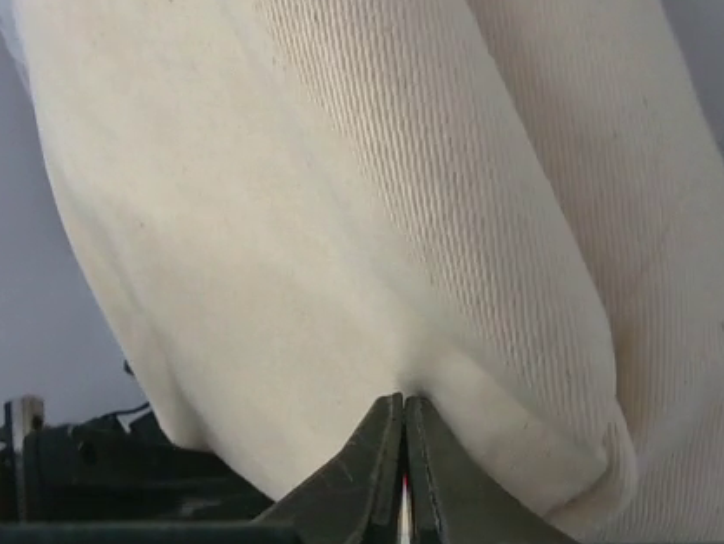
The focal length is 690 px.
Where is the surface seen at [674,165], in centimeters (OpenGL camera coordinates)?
(5.0, 1.7, -10.8)

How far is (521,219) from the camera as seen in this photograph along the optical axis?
0.099m

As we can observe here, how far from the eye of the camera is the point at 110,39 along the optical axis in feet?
0.641

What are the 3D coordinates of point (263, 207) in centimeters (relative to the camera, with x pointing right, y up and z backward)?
(-2.3, 1.5, -16.7)

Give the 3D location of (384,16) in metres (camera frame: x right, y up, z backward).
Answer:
(0.003, 0.036, -0.100)

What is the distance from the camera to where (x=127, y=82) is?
0.200 metres

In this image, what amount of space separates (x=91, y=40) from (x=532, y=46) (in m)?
0.146

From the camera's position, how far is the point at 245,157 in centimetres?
16.3

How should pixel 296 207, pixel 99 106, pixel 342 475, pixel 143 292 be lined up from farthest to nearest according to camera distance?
1. pixel 143 292
2. pixel 99 106
3. pixel 296 207
4. pixel 342 475

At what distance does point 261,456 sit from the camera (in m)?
0.238

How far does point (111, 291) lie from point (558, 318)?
9.36 inches

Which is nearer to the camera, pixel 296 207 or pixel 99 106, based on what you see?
pixel 296 207

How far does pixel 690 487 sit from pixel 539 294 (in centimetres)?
4.6

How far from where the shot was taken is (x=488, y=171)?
0.324ft

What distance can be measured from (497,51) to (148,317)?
0.683 feet

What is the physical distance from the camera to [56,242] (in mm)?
763

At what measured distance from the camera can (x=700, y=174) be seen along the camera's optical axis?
110mm

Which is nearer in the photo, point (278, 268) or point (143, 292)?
point (278, 268)

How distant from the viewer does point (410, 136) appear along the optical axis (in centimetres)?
9.9

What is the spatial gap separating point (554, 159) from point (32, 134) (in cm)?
70.1

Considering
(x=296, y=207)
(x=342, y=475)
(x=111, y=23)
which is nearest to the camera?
(x=342, y=475)
